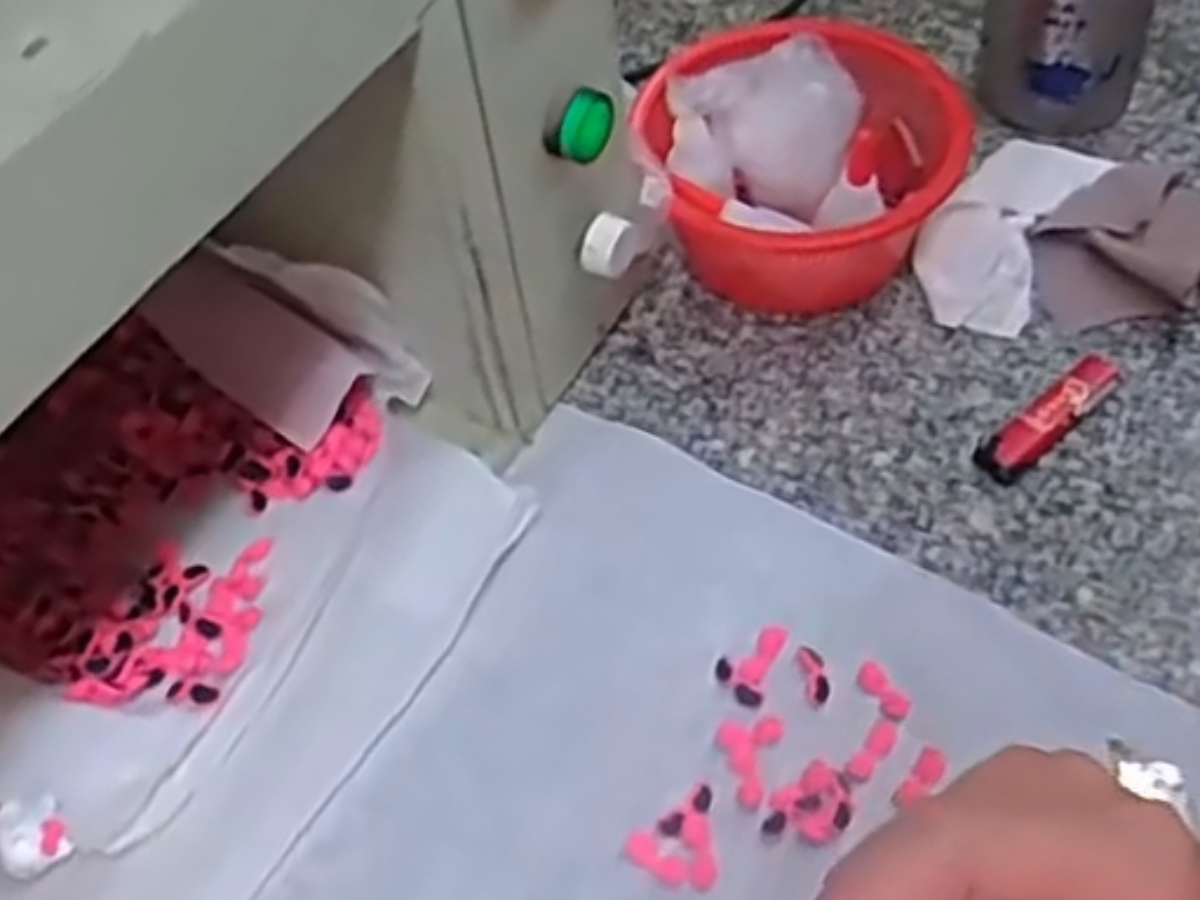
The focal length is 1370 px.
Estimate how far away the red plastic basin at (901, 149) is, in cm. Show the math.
Edges: (631, 130), (975, 130)
Physical size ~ 15.8 cm
Size in the image = 975 - 631 = 344 px
Distance from the camera = focal length * physical size / size in the image = 1370 * 15.8 / 344 = 62.9 cm
